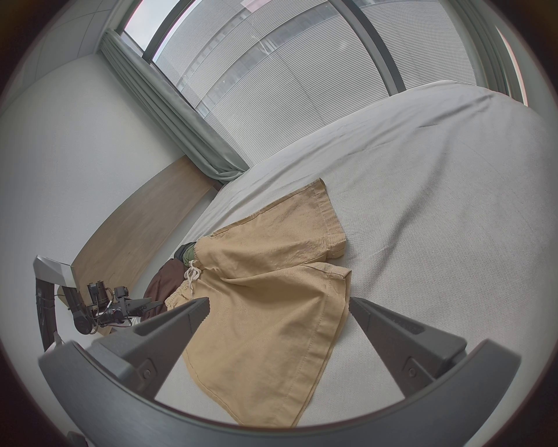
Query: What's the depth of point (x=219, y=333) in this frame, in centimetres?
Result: About 21.4 cm.
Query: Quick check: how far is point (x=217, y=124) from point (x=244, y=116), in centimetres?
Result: About 26.7 cm.
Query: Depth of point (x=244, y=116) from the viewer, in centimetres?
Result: 104.4 cm.
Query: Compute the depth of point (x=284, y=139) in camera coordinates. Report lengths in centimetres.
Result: I'd estimate 111.5 cm.
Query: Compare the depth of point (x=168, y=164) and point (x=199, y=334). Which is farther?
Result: I'd go with point (x=168, y=164).
